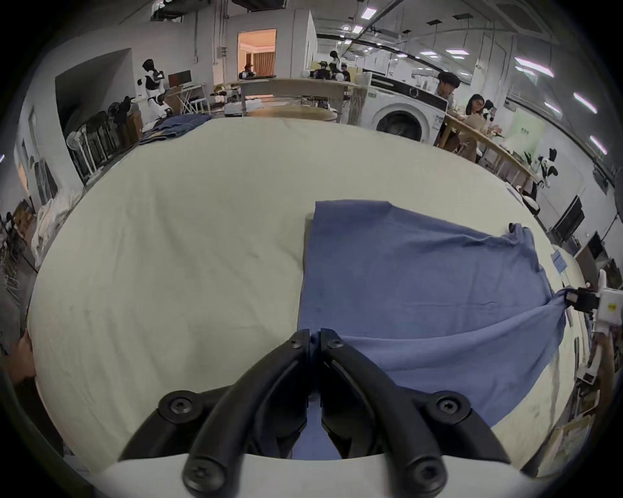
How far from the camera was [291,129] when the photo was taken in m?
0.51

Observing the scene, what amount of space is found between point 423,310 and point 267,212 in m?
0.23

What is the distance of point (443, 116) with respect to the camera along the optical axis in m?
0.83

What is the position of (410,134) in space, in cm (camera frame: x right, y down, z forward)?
(70.3, -82.3, 102.7)

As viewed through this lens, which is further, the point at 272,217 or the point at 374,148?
the point at 374,148

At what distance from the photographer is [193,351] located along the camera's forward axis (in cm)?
13.0

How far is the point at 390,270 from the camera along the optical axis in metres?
0.19

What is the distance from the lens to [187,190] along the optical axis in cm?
26.7

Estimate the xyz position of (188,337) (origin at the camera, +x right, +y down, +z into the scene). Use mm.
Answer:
(-117, 84, 137)

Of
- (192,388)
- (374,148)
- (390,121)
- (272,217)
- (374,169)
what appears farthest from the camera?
(390,121)

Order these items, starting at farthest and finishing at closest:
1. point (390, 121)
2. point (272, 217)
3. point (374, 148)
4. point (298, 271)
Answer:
point (390, 121)
point (374, 148)
point (272, 217)
point (298, 271)

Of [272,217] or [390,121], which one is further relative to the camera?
[390,121]

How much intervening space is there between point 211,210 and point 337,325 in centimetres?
22.7

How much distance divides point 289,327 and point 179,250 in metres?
0.16

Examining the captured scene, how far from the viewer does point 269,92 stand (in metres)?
0.93

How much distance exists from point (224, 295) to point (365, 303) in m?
0.14

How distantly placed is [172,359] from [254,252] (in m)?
0.15

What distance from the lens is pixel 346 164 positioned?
0.37 m

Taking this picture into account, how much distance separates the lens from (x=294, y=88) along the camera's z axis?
0.89 metres

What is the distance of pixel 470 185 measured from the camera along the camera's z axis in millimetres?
444

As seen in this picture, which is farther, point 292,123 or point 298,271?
point 292,123

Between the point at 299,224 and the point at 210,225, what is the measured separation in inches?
4.70

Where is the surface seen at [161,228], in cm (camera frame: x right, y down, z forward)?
(-21.9, -3.1, 21.1)
